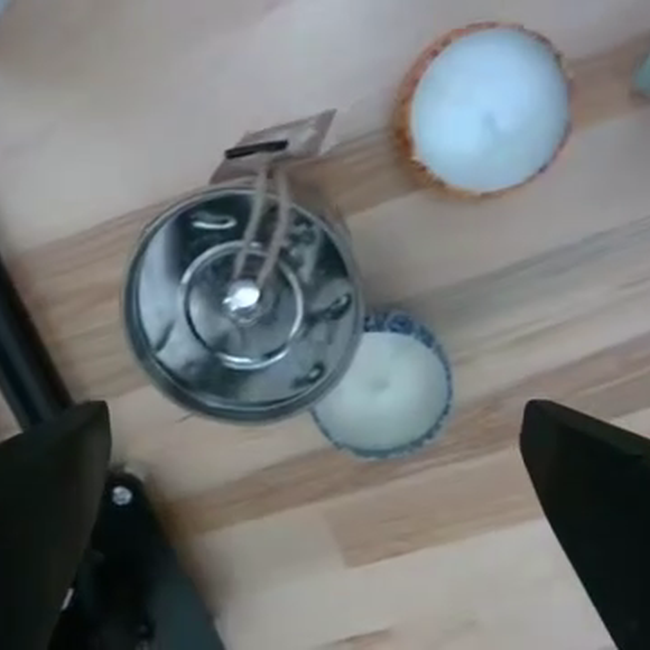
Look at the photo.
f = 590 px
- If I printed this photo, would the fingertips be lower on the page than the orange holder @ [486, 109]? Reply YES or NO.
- YES.
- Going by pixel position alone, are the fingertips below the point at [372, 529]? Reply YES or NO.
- NO.
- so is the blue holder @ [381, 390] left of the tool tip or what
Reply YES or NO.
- NO
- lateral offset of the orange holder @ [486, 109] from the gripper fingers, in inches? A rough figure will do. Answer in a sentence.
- To be in line with the orange holder @ [486, 109], the fingertips should slide 3in to the right.
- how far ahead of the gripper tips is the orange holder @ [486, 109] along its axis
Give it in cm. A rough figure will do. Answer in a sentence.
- Only counting the approach direction, the orange holder @ [486, 109] is forward of the fingertip plane by 14cm.
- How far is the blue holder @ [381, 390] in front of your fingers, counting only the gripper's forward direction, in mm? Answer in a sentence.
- The forward distance from the fingertips along the approach axis to the blue holder @ [381, 390] is 137mm.
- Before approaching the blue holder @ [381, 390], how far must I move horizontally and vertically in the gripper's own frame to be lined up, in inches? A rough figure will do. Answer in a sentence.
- In gripper coordinates, pointing the fingers straight at the blue holder @ [381, 390] calls for a shift of 2in to the right and 2in down.
